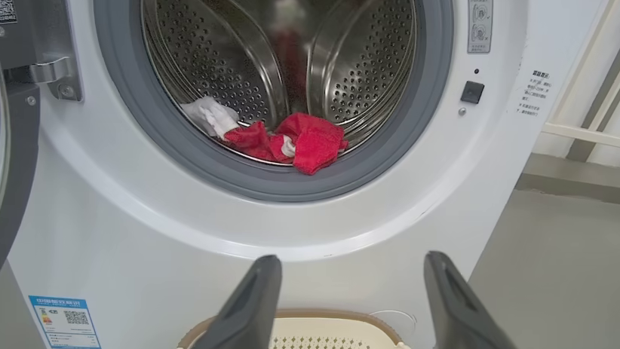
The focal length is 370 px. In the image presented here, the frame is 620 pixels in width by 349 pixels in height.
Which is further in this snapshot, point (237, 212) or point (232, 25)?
point (232, 25)

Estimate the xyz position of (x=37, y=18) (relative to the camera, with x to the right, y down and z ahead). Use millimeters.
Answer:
(-210, -120, 328)

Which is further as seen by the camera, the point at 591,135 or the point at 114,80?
the point at 591,135

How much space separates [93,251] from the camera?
0.449 meters

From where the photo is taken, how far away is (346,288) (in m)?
0.515

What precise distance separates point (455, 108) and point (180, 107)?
29.7 cm

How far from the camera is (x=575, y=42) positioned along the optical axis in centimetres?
35.5

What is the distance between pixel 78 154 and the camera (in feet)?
1.333

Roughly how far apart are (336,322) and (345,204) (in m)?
0.188

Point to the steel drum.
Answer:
(289,28)

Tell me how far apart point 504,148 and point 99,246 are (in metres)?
0.481

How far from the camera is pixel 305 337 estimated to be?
1.734 feet

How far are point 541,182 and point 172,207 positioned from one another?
140.0 cm

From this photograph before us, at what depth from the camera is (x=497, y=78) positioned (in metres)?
0.386

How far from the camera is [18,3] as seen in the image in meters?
0.309

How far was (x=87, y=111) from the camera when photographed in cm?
39.4

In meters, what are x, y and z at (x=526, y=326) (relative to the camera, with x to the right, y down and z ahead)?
(0.493, 0.345, 0.748)
